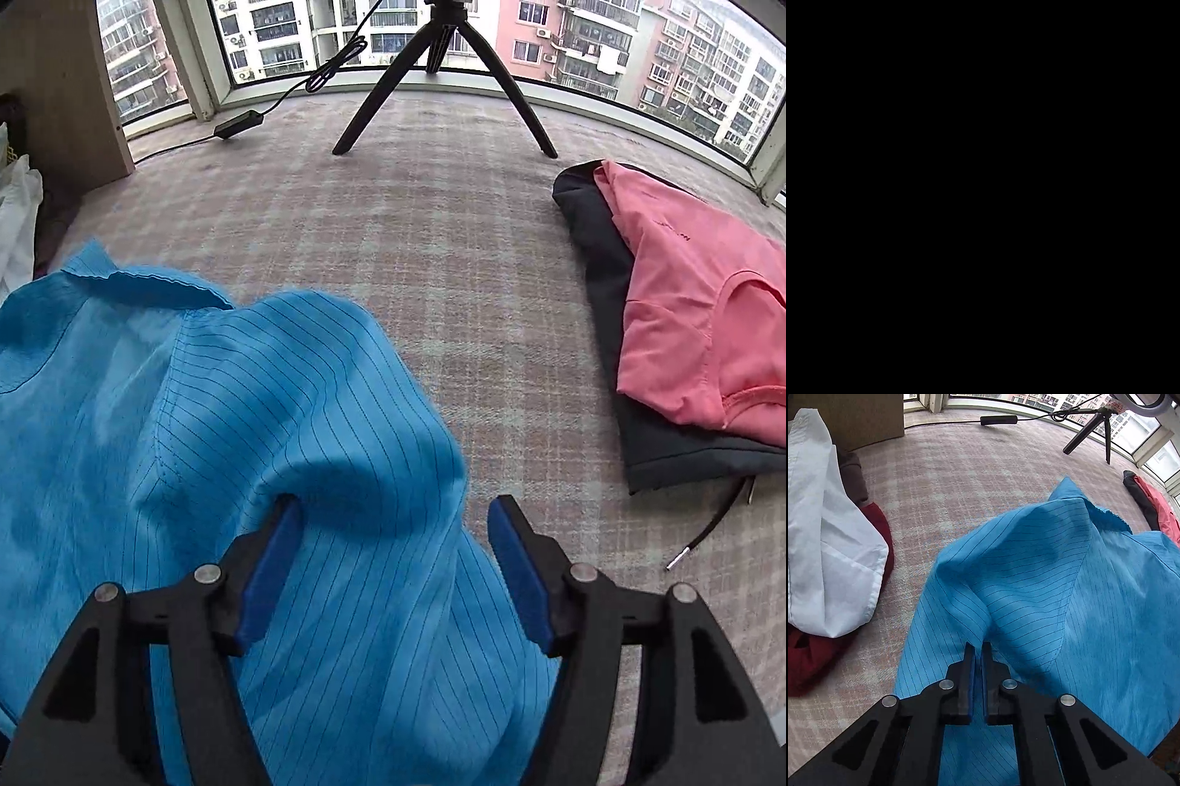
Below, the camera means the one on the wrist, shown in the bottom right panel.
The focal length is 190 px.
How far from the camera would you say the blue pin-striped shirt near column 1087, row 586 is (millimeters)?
153mm
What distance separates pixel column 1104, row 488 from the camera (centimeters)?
27.9cm
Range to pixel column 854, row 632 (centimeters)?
12.7cm
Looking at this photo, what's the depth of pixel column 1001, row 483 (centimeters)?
20.6cm
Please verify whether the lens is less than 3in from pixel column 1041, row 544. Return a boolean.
false
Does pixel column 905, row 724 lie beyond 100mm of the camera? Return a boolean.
false
